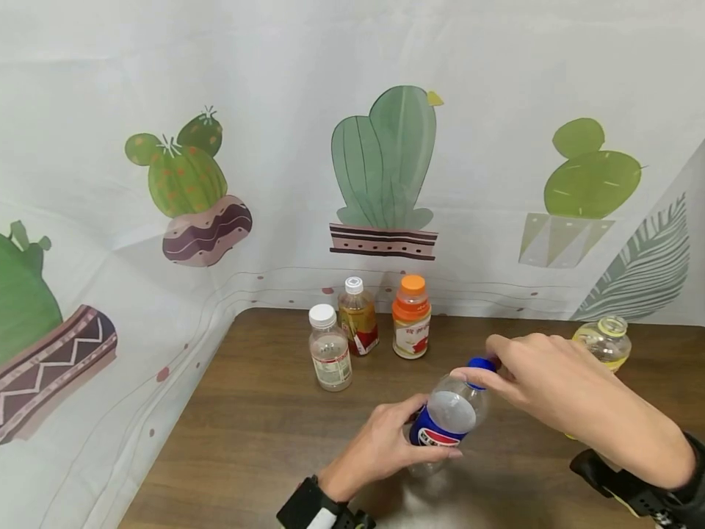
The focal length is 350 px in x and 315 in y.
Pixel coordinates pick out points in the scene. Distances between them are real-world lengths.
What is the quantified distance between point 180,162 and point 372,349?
1.585 feet

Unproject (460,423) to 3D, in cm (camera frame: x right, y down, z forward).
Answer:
(12.0, 19.6, 38.7)

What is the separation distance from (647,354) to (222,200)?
798 millimetres

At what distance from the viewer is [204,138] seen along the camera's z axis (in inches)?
19.60

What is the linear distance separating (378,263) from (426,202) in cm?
16.9

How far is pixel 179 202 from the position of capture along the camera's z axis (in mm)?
535

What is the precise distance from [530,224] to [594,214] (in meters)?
0.089

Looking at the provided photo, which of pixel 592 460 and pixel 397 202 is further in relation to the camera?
pixel 397 202

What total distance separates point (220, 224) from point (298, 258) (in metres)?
0.156

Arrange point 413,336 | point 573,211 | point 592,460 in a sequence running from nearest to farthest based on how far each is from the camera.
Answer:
point 592,460 → point 573,211 → point 413,336

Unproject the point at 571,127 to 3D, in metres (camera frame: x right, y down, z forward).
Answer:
(0.283, -0.197, 0.449)

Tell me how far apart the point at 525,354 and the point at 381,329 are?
459mm

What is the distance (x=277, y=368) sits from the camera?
673 millimetres

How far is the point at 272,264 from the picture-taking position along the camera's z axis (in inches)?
27.73

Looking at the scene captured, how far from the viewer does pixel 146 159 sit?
0.483 metres

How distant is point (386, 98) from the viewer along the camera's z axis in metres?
0.454

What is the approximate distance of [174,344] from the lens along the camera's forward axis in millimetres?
596

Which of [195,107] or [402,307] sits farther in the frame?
[402,307]

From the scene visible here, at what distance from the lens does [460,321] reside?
0.731 metres

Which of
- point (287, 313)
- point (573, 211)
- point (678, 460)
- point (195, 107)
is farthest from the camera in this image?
point (287, 313)

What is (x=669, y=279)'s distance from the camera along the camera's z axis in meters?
0.602

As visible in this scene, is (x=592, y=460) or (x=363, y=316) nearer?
(x=592, y=460)

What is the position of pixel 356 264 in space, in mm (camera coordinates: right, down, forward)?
(8, 1, 673)
